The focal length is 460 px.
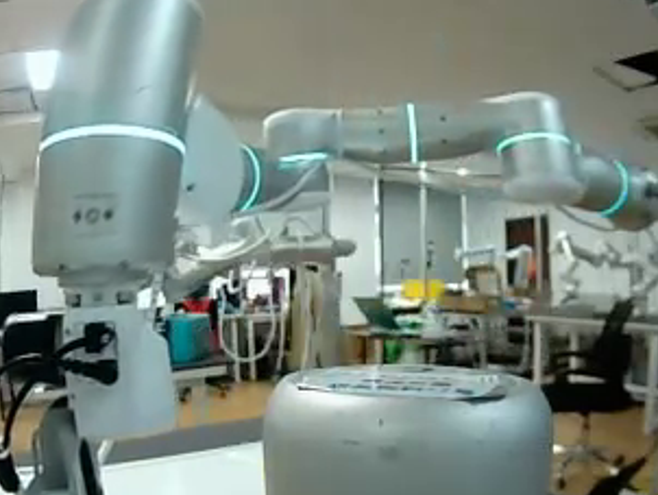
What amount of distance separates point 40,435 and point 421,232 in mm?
5185

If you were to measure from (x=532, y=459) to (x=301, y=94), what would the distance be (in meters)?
4.025

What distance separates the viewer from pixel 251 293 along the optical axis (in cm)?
498.9

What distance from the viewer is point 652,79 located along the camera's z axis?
2.782 m

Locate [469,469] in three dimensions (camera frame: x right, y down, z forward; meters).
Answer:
(0.020, 0.032, 0.060)

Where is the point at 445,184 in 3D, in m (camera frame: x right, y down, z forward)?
(1.375, -0.792, 5.451)

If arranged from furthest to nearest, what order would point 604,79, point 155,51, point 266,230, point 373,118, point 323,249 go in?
point 604,79
point 323,249
point 266,230
point 373,118
point 155,51

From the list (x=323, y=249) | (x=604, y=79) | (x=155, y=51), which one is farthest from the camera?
(x=604, y=79)

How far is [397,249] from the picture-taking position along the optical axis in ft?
17.339

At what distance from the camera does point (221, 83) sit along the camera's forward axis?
3.558 metres

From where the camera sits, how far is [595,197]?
738 millimetres

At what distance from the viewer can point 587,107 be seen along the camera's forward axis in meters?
3.554

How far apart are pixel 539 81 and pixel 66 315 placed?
3.782 metres

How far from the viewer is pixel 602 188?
72.9 centimetres

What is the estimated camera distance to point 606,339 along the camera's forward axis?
6.598ft

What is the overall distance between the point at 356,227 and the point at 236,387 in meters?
2.239

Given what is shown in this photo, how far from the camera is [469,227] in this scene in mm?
5497

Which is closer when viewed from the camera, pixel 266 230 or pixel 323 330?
pixel 266 230

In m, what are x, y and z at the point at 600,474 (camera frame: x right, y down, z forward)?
(1.358, 1.110, 1.825)

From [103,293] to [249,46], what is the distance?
3.155 metres

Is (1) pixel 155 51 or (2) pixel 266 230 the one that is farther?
(2) pixel 266 230

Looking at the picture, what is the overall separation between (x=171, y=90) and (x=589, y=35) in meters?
3.120

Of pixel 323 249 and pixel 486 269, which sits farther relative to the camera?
pixel 486 269
